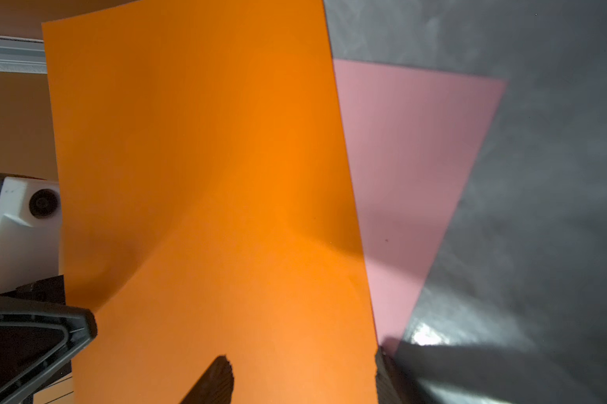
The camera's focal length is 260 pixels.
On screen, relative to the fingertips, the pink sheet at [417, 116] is higher.
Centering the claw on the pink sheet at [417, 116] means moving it 3 centimeters to the right and 8 centimeters up.
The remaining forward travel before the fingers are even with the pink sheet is 1 centimeter.
